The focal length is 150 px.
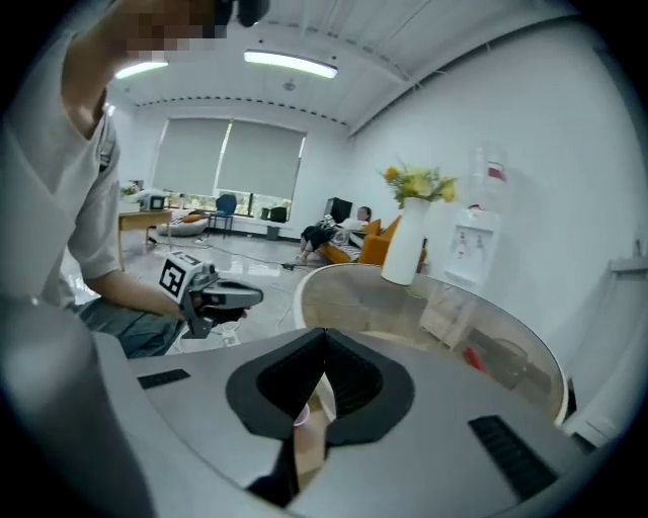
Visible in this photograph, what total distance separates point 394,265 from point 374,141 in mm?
2849

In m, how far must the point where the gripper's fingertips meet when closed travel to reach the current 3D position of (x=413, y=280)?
0.428

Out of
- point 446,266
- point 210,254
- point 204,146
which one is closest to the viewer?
point 446,266

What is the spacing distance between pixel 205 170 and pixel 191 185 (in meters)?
0.446

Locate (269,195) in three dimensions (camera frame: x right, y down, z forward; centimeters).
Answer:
(-123.2, -128.3, 316.0)

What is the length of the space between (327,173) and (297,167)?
27.54 inches

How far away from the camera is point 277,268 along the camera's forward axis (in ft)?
5.227

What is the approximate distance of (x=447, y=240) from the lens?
1.116 metres

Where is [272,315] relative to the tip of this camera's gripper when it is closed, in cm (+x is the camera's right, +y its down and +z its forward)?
(-29.9, 30.0, 72.1)

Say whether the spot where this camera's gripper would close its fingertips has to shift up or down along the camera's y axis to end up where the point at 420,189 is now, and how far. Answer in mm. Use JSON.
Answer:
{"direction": "up", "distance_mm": 218}

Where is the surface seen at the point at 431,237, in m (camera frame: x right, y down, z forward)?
(0.986, -0.156, 1.267)

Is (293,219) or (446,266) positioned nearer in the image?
(446,266)

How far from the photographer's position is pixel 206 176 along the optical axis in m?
2.652

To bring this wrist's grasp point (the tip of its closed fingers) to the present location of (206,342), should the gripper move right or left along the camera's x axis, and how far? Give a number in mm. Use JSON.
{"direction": "left", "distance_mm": 506}

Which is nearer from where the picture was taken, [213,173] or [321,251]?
[321,251]

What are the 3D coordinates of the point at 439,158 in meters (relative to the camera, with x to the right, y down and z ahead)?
(1.119, -0.941, 1.163)

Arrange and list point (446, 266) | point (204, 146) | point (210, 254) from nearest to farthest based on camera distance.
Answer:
point (446, 266)
point (210, 254)
point (204, 146)

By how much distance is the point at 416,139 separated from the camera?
142.5 cm

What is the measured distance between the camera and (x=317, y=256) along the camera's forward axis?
2473mm

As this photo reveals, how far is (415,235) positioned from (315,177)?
3.326 m

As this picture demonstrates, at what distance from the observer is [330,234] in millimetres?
1843

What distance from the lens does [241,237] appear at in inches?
111.02

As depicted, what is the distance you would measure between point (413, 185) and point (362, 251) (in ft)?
2.619

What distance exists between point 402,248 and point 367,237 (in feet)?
2.409

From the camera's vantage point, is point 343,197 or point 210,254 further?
point 343,197

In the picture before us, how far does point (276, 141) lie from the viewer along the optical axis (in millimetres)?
2910

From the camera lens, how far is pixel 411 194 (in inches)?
14.60
